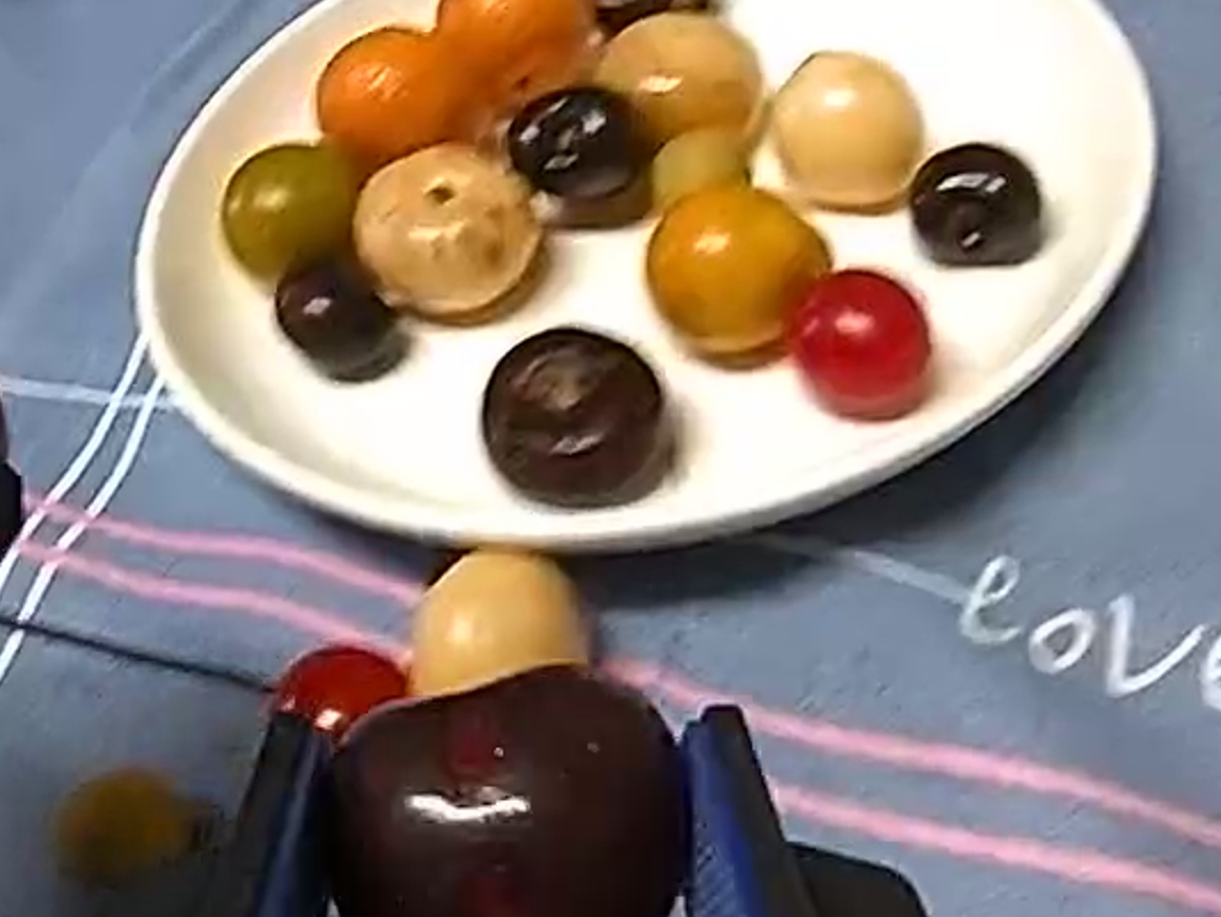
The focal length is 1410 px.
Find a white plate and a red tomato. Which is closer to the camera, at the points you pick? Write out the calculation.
White plate: pixel (1009, 53), depth ≈ 34.8 cm
Red tomato: pixel (856, 341), depth ≈ 28.3 cm
Depths: 28.3 < 34.8
Closer: red tomato
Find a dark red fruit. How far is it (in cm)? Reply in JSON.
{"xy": [501, 826], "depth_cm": 10.7}
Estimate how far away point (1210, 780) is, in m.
0.223
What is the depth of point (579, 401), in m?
0.291
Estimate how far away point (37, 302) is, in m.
0.408
